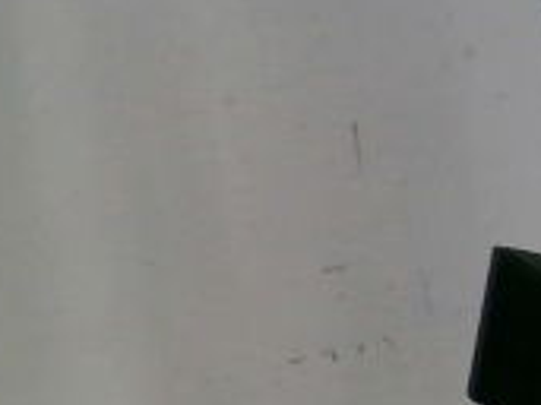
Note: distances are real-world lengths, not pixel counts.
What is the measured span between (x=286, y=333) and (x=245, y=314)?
14 mm

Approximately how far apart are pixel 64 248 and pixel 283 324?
0.073m

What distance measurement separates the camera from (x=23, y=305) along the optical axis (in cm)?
20.8

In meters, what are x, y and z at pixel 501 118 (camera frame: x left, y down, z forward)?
(-0.069, -0.025, 0.234)

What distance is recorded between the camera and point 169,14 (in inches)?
8.59

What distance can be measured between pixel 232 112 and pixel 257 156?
0.053ft

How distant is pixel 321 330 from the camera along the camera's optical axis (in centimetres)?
22.4

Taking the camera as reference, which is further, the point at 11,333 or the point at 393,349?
the point at 393,349

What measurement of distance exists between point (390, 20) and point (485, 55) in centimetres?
3.1

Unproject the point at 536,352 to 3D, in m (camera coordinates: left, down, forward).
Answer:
(-0.032, 0.019, 0.094)

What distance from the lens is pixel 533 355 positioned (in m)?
0.094

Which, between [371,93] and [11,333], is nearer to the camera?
[11,333]

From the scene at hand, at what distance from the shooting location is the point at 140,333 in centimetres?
21.4

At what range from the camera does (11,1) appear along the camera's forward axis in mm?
210

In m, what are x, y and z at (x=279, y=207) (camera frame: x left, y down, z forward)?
(-0.002, 0.002, 0.222)

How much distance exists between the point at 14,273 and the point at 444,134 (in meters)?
0.142

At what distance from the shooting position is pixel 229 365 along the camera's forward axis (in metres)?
0.219

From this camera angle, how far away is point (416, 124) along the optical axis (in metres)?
0.230

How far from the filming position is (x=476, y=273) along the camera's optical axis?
0.762ft
